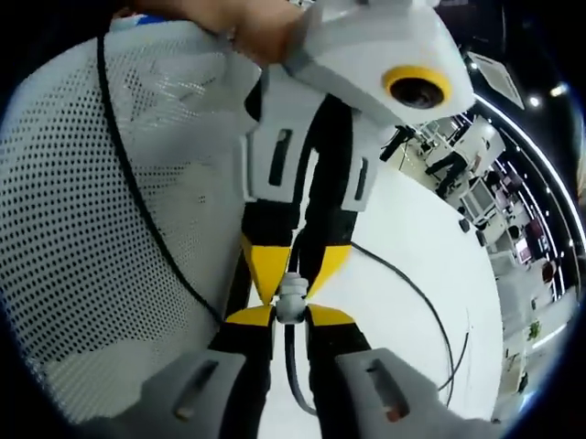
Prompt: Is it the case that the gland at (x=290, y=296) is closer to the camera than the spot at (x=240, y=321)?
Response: Nope.

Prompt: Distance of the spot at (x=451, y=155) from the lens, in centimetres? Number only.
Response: 256.7

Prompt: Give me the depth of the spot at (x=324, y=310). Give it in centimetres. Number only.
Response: 9.8

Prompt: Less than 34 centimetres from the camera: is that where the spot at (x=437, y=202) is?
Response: Nope.

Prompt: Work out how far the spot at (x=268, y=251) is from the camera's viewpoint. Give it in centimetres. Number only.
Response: 9.4

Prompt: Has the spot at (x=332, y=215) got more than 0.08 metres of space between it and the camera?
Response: Yep.

